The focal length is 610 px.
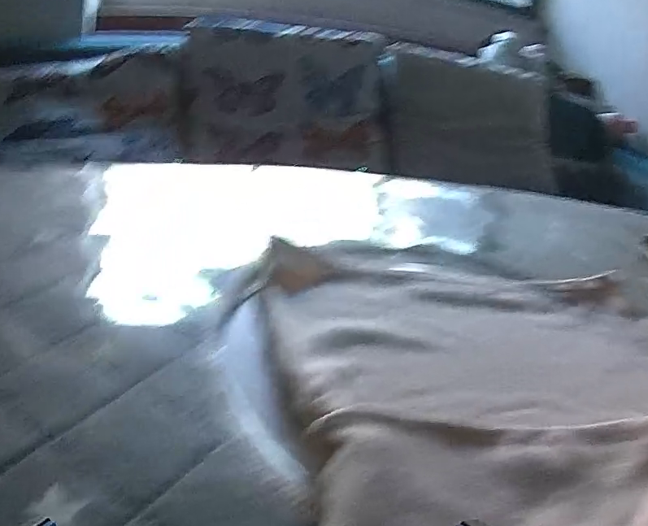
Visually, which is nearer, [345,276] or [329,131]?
[345,276]

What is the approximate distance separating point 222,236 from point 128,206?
9.5 centimetres

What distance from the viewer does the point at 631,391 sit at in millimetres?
336

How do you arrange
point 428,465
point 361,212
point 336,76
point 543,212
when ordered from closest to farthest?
point 428,465, point 361,212, point 543,212, point 336,76

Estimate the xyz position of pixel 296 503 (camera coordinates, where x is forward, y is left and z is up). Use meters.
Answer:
(0.218, 0.010, -0.092)

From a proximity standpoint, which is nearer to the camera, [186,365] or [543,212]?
[186,365]

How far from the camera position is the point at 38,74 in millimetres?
1605

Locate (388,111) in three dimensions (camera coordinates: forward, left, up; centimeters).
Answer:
(196.7, -21.8, 50.8)

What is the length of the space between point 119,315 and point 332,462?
16.7 centimetres

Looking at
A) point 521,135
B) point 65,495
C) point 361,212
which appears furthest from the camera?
point 521,135

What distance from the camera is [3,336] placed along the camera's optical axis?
0.949 ft

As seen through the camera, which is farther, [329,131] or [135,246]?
[329,131]

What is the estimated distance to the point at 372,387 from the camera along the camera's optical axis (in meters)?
0.30

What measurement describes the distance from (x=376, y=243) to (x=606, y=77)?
2546 millimetres

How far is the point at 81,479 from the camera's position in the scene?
21.0 centimetres

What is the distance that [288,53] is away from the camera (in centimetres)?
180.3

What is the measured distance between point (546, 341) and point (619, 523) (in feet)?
0.59

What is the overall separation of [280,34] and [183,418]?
173.0 centimetres

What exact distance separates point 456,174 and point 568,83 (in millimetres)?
1040

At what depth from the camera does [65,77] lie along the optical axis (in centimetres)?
162.2

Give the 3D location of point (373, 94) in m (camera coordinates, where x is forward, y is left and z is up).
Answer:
(1.917, -0.168, 0.553)

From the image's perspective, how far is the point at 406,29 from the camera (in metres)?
2.73

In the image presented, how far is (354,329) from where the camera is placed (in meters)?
0.35
